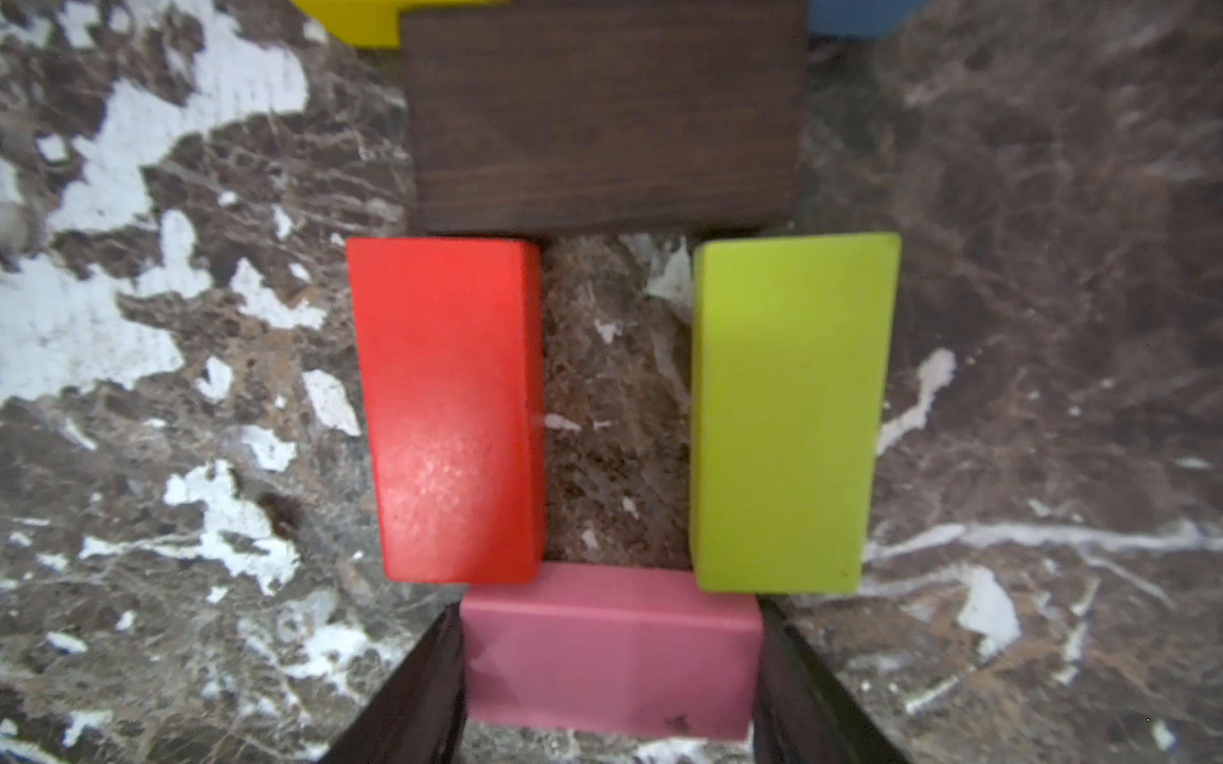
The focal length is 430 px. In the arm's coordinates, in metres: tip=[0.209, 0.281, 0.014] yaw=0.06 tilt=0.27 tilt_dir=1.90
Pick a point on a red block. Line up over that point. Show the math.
Red block: at (449, 409)
Where the gripper would land: (609, 627)
Gap right in the picture ~ -0.028 m
Gap up in the picture ~ 0.049 m
Picture right, in the arm's axes = (cos(yaw), sin(yaw)) = (cos(0.06), sin(0.06)) = (0.998, 0.060)
Picture up, in the arm's axes = (-sin(yaw), cos(yaw)) = (-0.060, 0.998)
Move = gap right * picture right + gap up * picture up = -0.028 * (0.998, 0.060) + 0.049 * (-0.060, 0.998) = (-0.031, 0.047) m
Target = tip + move = (0.209, 0.281) + (-0.031, 0.047) = (0.178, 0.328) m
Distance to move = sqrt((-0.031)**2 + 0.047**2) = 0.056 m
Lined up to begin with (within 0.02 m)? 0.056 >= 0.02, so no
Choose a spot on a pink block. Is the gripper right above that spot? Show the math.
Pink block: at (609, 635)
Where the gripper would land: (609, 627)
Gap right in the picture ~ 0.000 m
Gap up in the picture ~ 0.007 m
Picture right, in the arm's axes = (cos(yaw), sin(yaw)) = (cos(0.06), sin(0.06)) = (0.998, 0.060)
Picture up, in the arm's axes = (-sin(yaw), cos(yaw)) = (-0.060, 0.998)
Move = gap right * picture right + gap up * picture up = 0.000 * (0.998, 0.060) + 0.007 * (-0.060, 0.998) = (0.000, 0.007) m
Target = tip + move = (0.209, 0.281) + (0.000, 0.007) = (0.209, 0.288) m
Distance to move = sqrt(0.000**2 + 0.007**2) = 0.007 m
Lined up (within 0.02 m)? 0.007 < 0.02, so yes
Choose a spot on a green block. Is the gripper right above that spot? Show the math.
Green block: at (788, 409)
Where the gripper would land: (609, 627)
Gap right in the picture ~ 0.030 m
Gap up in the picture ~ 0.050 m
Picture right, in the arm's axes = (cos(yaw), sin(yaw)) = (cos(0.06), sin(0.06)) = (0.998, 0.060)
Picture up, in the arm's axes = (-sin(yaw), cos(yaw)) = (-0.060, 0.998)
Move = gap right * picture right + gap up * picture up = 0.030 * (0.998, 0.060) + 0.050 * (-0.060, 0.998) = (0.027, 0.052) m
Target = tip + move = (0.209, 0.281) + (0.027, 0.052) = (0.236, 0.333) m
Distance to move = sqrt(0.027**2 + 0.052**2) = 0.059 m
Lined up (within 0.02 m)? 0.059 >= 0.02, so no
